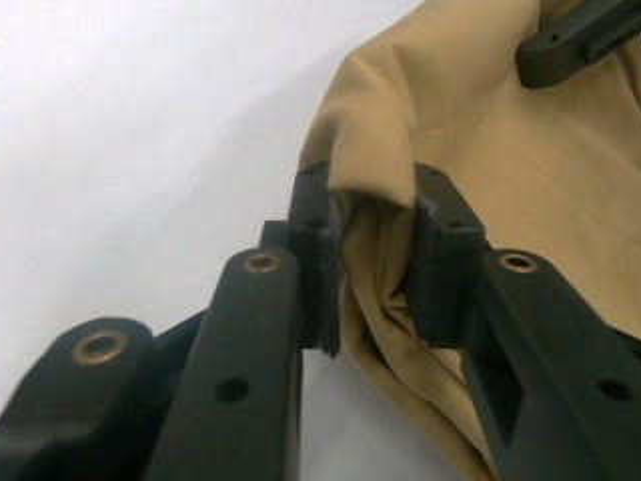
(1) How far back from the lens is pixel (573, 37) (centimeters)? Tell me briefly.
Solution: Close to 14.0 centimeters.
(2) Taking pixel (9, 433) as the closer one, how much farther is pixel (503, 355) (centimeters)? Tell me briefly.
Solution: By about 2.1 centimeters.
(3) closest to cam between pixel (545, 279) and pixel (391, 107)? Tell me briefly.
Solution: Should be pixel (545, 279).
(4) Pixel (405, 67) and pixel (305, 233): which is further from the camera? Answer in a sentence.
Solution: That would be pixel (405, 67).
